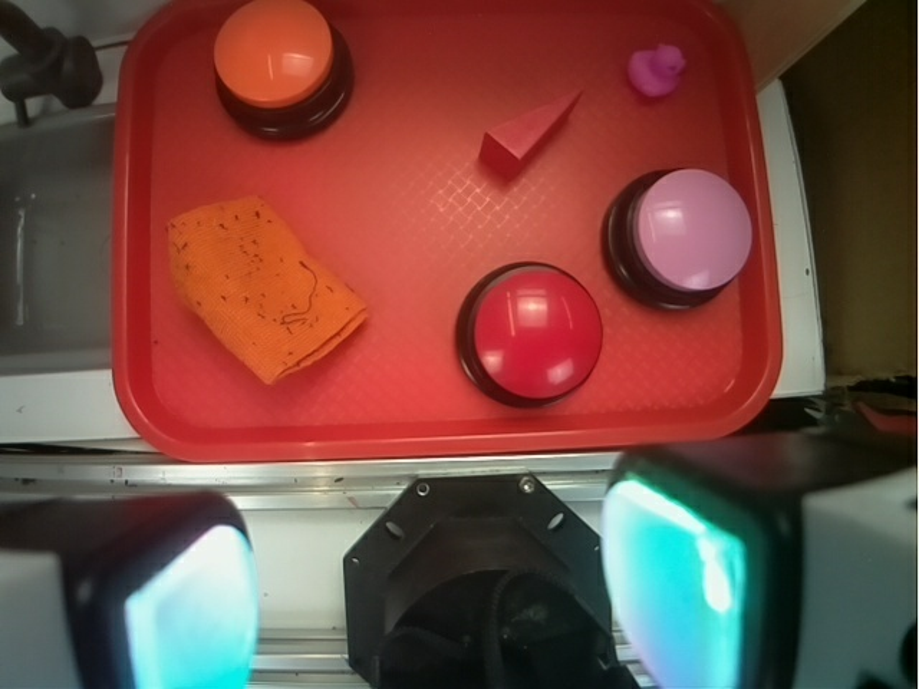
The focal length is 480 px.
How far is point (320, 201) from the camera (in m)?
0.284
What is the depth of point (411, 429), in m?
0.274
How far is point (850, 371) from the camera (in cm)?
28.1
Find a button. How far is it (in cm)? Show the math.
Location: (279, 62)
Edge pixels: (214, 54), (333, 54)
Size in the image = 333 - 214 = 119 px
Real size ≈ 6.8 cm
Depth = focal length · real size / size in the image = 480 · 6.8 / 119 = 27.4 cm
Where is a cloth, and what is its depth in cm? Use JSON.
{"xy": [259, 289], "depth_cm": 24.5}
